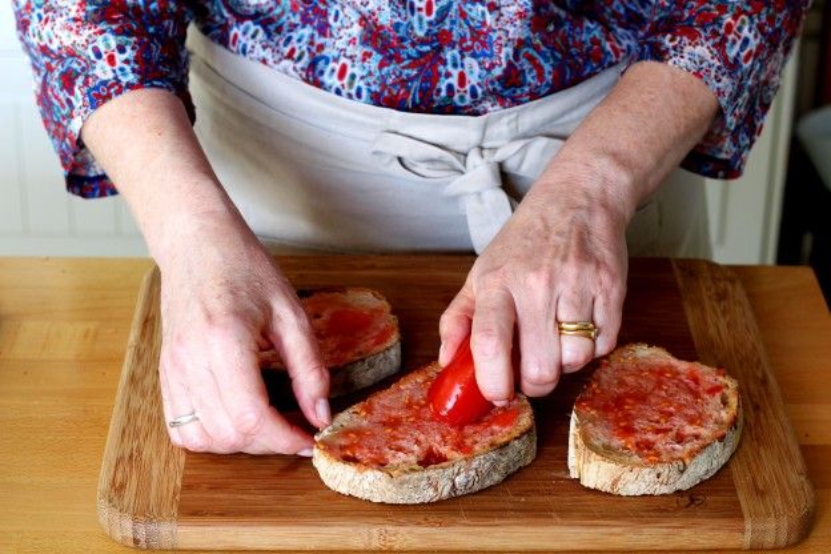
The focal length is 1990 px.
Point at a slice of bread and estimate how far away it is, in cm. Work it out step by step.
Location: (421, 446)
Edges: (314, 452), (536, 441)
Apparent span = sqrt((536 - 314)^2 + (452 - 441)^2) = 222 px
Physical span ≈ 13.3 cm
Depth = focal length * physical span / apparent span = 1990 * 13.3 / 222 = 119.2 cm
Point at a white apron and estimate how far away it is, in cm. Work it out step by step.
Location: (396, 164)
Edges: (196, 132), (703, 208)
Apparent span = sqrt((703 - 196)^2 + (208 - 132)^2) = 513 px
Physical span ≈ 37.2 cm
Depth = focal length * physical span / apparent span = 1990 * 37.2 / 513 = 144.3 cm
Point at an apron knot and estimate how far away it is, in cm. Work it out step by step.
Location: (468, 175)
Edges: (373, 152), (534, 176)
Apparent span = sqrt((534 - 373)^2 + (176 - 152)^2) = 163 px
Physical span ≈ 11.5 cm
Depth = focal length * physical span / apparent span = 1990 * 11.5 / 163 = 140.4 cm
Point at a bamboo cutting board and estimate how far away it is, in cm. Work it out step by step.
Location: (497, 512)
Edges: (103, 464), (790, 426)
Apparent span = sqrt((790 - 103)^2 + (464 - 426)^2) = 688 px
Physical span ≈ 41.0 cm
Depth = focal length * physical span / apparent span = 1990 * 41.0 / 688 = 118.6 cm
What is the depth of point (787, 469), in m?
1.209
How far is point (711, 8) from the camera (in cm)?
135.6
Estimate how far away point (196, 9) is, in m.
1.424
